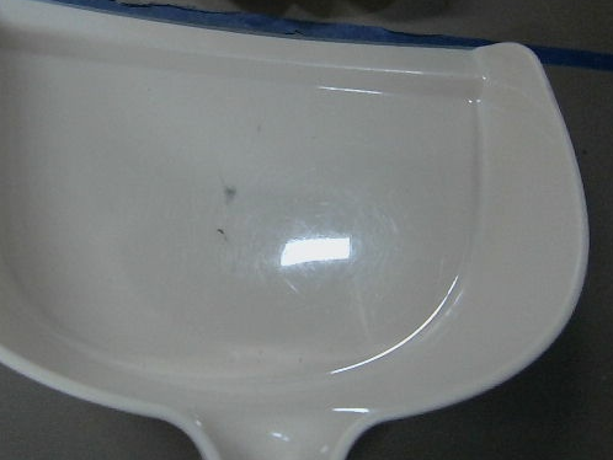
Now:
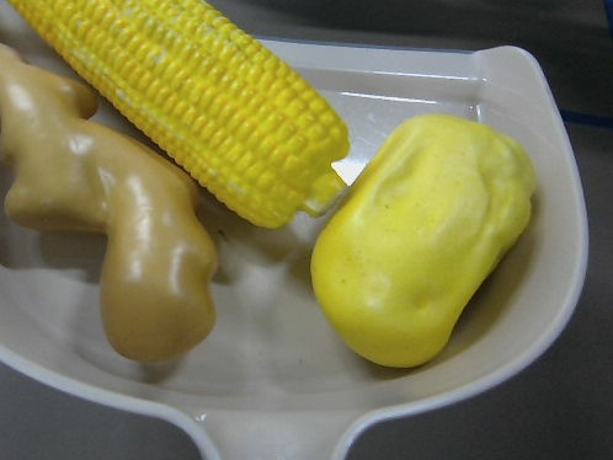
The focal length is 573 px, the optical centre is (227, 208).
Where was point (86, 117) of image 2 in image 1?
out of view
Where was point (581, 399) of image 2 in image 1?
out of view
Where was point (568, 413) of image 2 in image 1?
out of view
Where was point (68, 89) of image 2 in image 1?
out of view
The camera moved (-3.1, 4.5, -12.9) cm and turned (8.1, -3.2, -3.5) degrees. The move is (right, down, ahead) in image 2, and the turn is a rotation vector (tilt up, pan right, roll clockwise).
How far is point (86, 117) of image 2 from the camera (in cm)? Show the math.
In image 1: out of view, so can't triangulate
Estimated depth ≈ 21.0 cm
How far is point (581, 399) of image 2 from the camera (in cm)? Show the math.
In image 1: out of view, so can't triangulate
Estimated depth ≈ 32.2 cm
